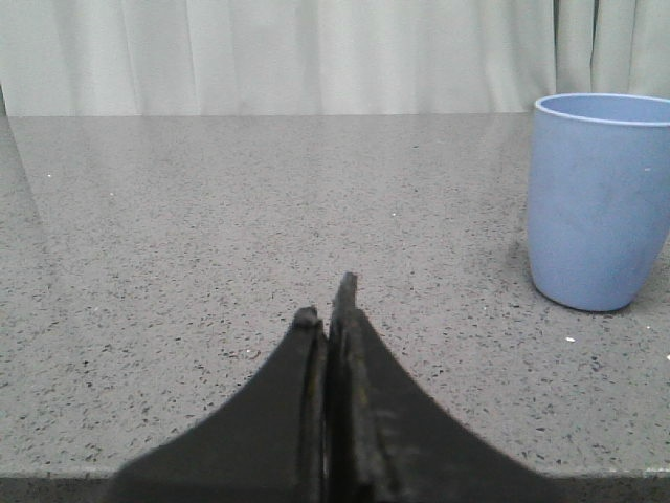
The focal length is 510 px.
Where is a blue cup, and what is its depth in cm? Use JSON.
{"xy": [599, 183], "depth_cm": 24.4}
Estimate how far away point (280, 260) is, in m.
0.340
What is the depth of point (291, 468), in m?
0.058
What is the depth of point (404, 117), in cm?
74.4
